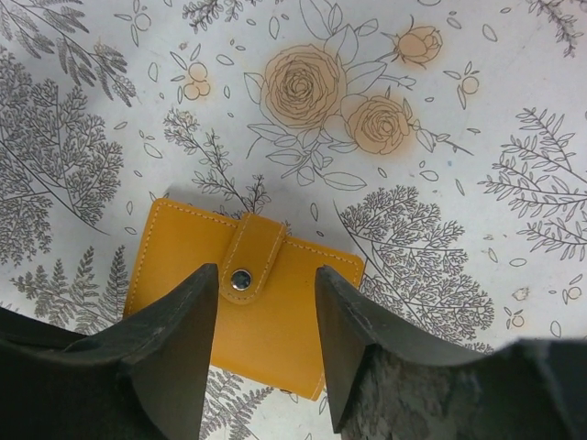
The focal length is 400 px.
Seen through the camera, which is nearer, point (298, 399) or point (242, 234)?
point (242, 234)

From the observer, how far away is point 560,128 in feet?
0.613

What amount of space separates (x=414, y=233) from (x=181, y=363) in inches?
5.50

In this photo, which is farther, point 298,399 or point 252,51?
point 298,399

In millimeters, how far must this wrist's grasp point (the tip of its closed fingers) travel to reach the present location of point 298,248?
36

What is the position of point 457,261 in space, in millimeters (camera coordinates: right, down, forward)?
(79, 20, 197)

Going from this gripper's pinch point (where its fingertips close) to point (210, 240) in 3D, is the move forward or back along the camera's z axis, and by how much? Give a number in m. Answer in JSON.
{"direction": "forward", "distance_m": 0.036}

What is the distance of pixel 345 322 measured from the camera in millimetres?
92

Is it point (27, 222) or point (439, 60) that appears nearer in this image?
point (439, 60)

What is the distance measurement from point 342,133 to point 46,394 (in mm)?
170

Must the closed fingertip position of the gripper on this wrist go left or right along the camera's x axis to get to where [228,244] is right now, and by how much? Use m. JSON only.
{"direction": "left", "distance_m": 0.020}

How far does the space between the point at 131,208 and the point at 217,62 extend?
86mm

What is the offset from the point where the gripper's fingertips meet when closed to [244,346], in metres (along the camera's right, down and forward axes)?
(-0.013, 0.040, 0.039)

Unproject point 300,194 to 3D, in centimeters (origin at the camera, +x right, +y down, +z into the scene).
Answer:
(0.3, -1.2, 19.7)

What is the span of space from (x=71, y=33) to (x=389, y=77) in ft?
0.520

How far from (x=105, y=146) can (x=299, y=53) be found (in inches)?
4.25

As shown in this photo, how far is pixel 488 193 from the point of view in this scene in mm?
192

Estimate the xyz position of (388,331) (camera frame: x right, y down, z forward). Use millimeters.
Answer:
(20, 23, 84)

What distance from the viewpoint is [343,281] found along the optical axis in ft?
0.402

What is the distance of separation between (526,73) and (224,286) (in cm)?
16.7

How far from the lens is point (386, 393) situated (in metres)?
0.061

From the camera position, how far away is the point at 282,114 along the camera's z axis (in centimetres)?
19.2

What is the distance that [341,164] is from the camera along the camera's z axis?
7.63 inches

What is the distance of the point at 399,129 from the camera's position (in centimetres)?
19.0

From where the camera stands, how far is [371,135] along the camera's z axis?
0.627 feet
